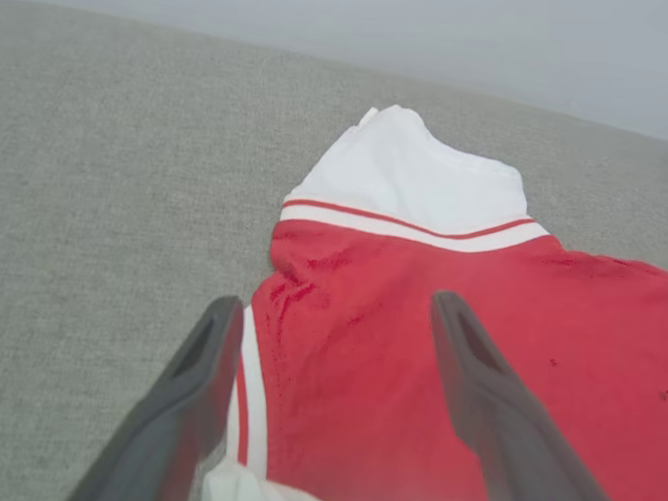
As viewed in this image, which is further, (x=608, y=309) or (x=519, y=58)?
(x=519, y=58)

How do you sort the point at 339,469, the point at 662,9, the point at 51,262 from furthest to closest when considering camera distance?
1. the point at 662,9
2. the point at 51,262
3. the point at 339,469

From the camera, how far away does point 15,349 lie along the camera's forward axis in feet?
0.631

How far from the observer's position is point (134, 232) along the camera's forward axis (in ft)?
0.784

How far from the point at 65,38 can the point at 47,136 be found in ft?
0.391

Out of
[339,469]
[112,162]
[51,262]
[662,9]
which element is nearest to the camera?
[339,469]

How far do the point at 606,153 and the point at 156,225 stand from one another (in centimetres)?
37.4

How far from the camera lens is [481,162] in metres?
0.321

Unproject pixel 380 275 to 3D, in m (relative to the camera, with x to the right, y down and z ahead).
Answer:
(0.024, 0.013, 0.243)

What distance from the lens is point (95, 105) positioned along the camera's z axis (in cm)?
29.9

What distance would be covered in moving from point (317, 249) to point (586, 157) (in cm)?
28.1

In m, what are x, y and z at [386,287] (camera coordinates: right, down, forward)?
(0.027, 0.019, 0.241)

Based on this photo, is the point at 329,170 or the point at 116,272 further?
the point at 329,170

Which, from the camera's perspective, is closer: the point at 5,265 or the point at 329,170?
the point at 5,265

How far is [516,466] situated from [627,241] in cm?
31.7

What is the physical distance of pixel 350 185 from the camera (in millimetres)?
285

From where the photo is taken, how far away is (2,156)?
0.255m

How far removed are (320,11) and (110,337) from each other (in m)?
0.455

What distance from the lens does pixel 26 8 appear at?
371mm

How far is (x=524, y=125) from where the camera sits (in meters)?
0.409

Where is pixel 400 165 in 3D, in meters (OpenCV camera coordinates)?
(0.042, -0.054, 0.305)

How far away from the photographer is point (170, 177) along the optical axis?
0.269 m

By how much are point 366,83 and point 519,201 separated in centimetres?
17.0
